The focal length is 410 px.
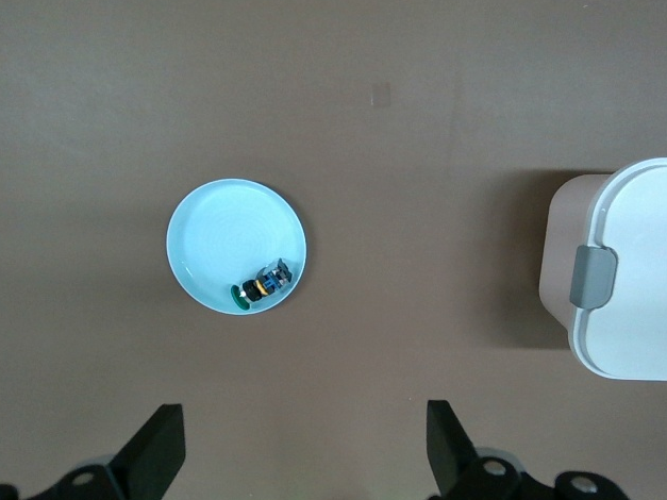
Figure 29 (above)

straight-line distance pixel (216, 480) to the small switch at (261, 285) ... 0.35 m.
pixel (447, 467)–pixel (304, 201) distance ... 0.45 m.
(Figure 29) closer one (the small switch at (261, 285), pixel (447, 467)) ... Pixel (447, 467).
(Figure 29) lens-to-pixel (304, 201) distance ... 0.55 m.
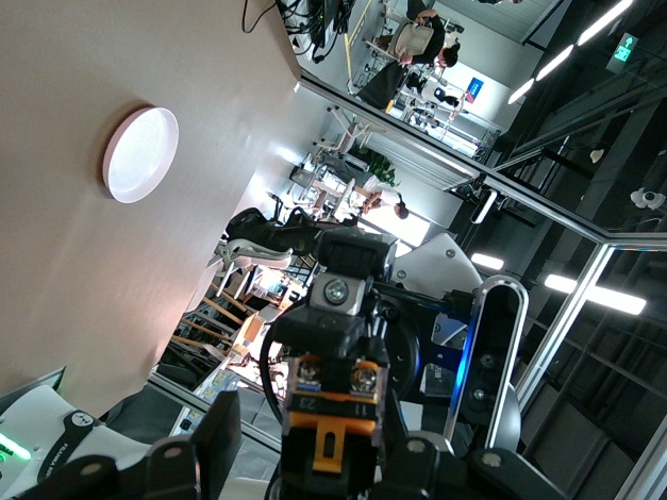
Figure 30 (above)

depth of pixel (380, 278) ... 0.17 m.
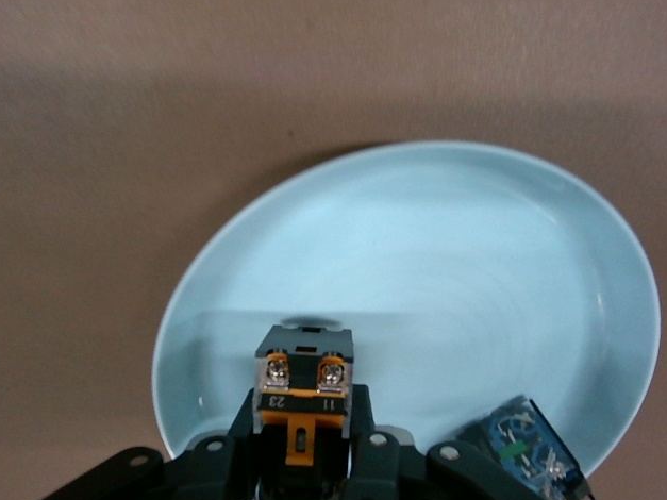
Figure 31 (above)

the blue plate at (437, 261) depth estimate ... 0.15 m.
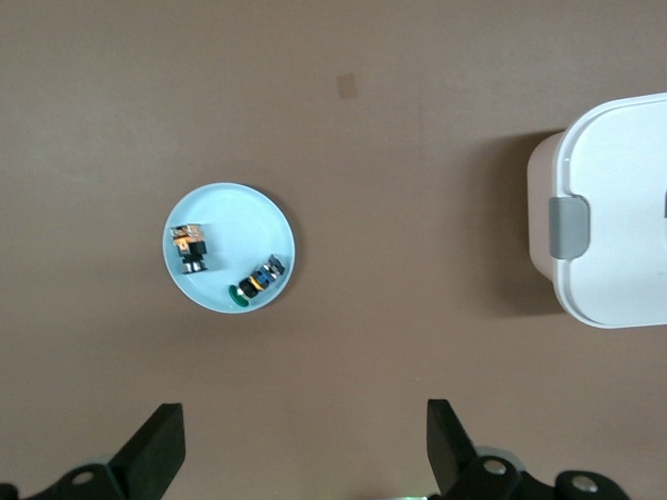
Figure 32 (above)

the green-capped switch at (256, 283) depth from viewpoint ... 0.56 m.
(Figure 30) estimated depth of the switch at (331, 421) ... 0.12 m.
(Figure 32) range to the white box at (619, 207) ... 0.40 m.
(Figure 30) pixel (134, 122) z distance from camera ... 0.66 m.
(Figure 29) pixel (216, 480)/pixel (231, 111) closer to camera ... Pixel (231, 111).
